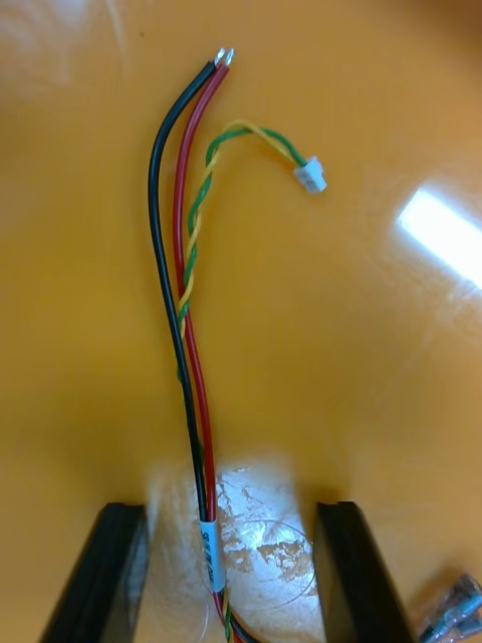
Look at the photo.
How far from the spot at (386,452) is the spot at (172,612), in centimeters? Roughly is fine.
~8 cm
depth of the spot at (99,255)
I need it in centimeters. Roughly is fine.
~8 cm
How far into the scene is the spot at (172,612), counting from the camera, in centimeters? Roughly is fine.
~11 cm
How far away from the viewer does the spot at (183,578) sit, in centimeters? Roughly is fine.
~11 cm
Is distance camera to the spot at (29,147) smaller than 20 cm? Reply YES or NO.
YES
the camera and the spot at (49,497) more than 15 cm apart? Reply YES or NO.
NO
